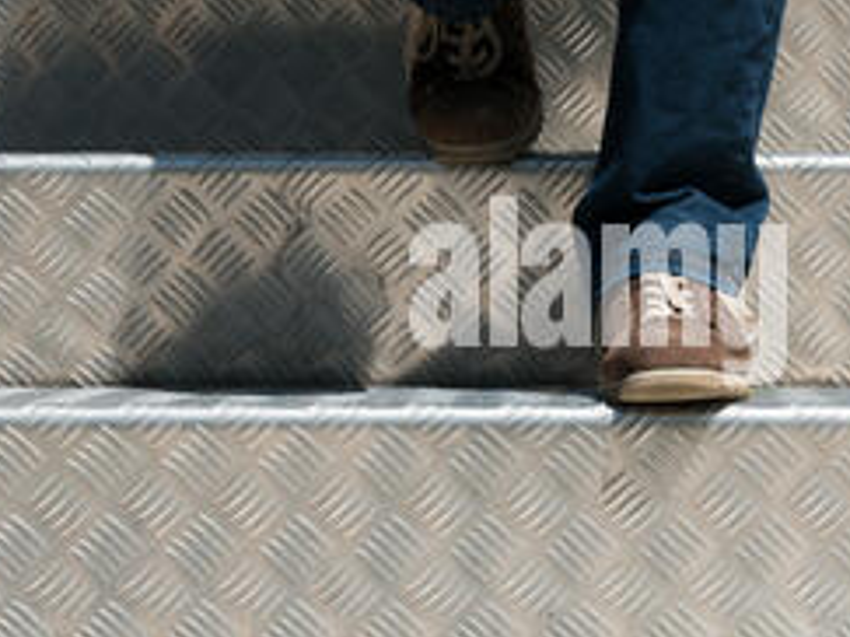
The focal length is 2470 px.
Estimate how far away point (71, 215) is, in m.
1.899
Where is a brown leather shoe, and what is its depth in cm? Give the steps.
Position in the image: (473, 82)
Opposite edges: (470, 22), (477, 162)
Apparent size = √((477 - 470)² + (162 - 22)²) = 140 px
Actual size ≈ 10.9 cm
Distance from the camera = focal length · actual size / apparent size = 2470 · 10.9 / 140 = 192.3 cm
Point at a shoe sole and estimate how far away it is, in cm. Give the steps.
Position in the image: (680, 386)
Opposite edges: (606, 390), (750, 383)
Apparent size = √((750 - 606)² + (390 - 383)²) = 144 px
Actual size ≈ 10.2 cm
Distance from the camera = focal length · actual size / apparent size = 2470 · 10.2 / 144 = 175.0 cm
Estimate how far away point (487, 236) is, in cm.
191.2
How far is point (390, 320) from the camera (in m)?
1.901
